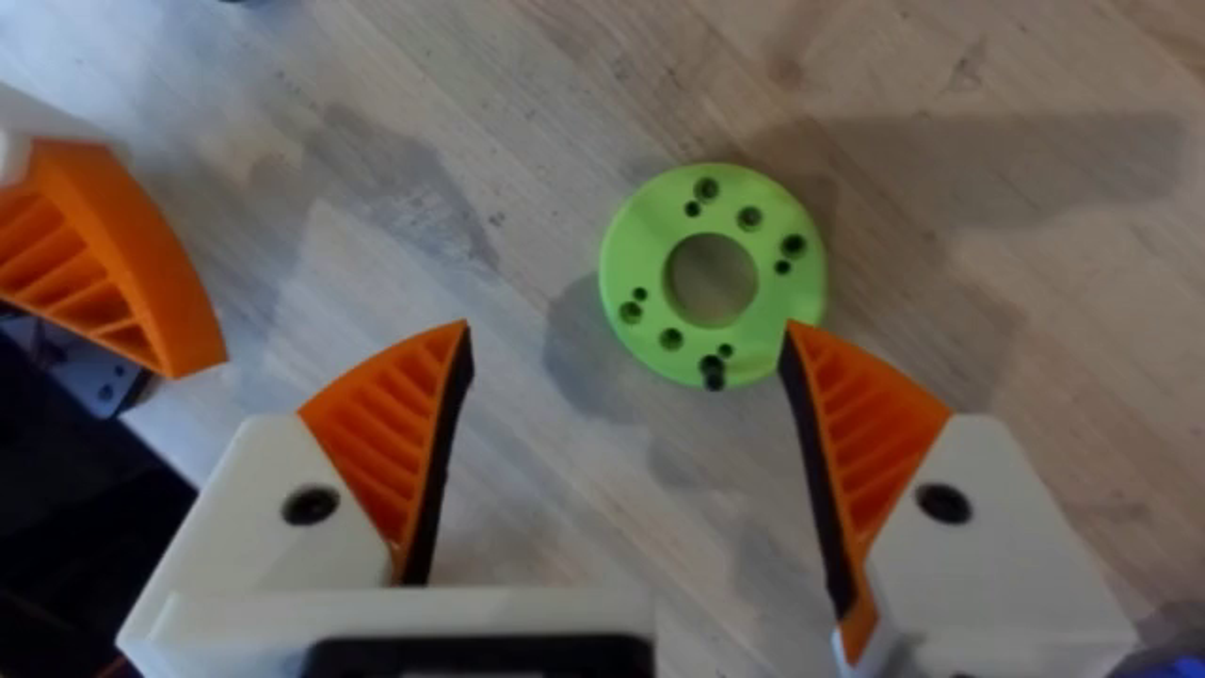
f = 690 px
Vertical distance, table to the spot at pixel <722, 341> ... 0.6 inches
